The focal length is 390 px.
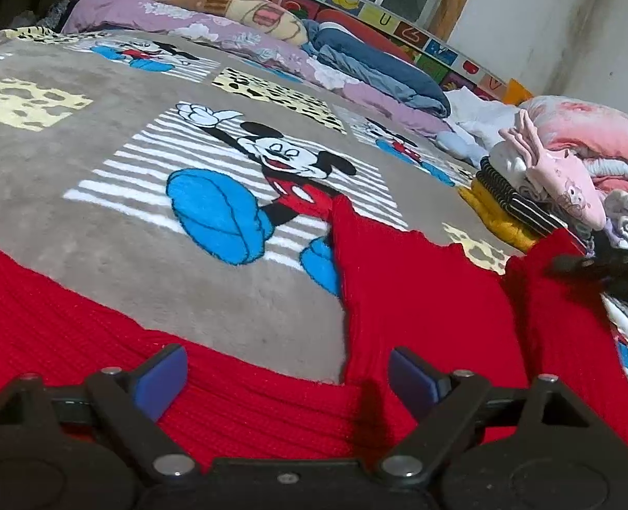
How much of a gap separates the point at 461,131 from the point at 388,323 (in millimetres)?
1285

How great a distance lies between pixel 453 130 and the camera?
1309 mm

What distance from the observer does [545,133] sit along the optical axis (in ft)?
3.194

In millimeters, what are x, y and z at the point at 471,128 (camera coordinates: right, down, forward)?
(605, -481, 1326)

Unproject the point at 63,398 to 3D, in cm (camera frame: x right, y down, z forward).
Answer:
(-6.5, 3.7, 8.0)

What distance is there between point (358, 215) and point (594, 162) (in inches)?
39.26

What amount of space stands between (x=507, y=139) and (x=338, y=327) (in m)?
0.534

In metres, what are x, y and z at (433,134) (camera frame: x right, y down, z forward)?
(0.431, -0.428, 1.287)

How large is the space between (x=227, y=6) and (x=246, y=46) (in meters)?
0.204

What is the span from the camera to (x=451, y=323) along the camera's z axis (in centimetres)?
25.9

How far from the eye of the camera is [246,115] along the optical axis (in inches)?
21.13

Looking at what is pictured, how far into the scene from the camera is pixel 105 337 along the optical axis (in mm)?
136

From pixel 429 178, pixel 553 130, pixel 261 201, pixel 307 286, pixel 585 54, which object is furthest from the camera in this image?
pixel 585 54

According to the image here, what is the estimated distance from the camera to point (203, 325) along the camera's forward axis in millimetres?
177

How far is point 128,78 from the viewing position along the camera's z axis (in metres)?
0.477

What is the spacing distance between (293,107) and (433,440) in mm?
722

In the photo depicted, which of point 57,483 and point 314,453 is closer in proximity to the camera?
point 57,483

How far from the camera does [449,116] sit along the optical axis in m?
1.344

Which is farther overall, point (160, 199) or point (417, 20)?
point (417, 20)

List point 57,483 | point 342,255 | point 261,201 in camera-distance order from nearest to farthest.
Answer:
point 57,483
point 342,255
point 261,201

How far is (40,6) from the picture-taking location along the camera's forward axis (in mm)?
1207

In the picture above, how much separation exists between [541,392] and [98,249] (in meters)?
0.206

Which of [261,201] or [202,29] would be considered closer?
[261,201]
